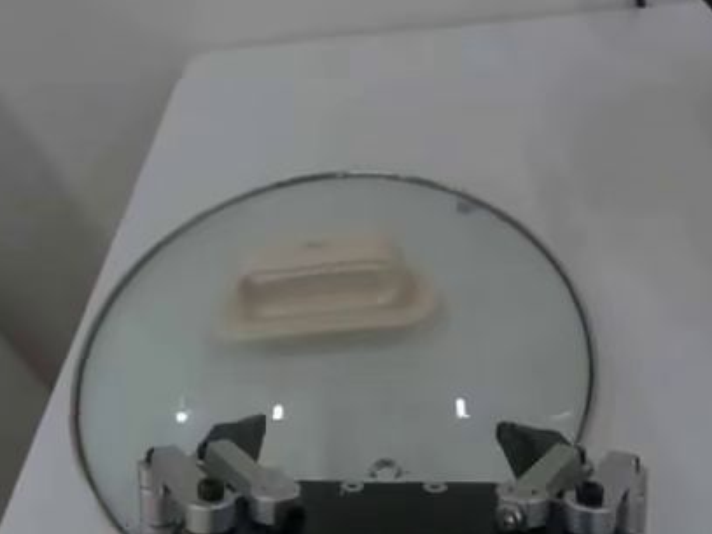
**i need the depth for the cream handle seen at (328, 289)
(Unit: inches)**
11.3 inches

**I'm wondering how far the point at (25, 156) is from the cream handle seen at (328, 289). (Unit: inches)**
21.1 inches

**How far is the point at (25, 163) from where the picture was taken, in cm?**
66.1 centimetres

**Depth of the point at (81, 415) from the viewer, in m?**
0.297 metres

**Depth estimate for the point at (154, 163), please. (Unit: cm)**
46.2 centimetres

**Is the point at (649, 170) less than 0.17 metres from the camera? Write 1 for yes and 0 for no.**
0

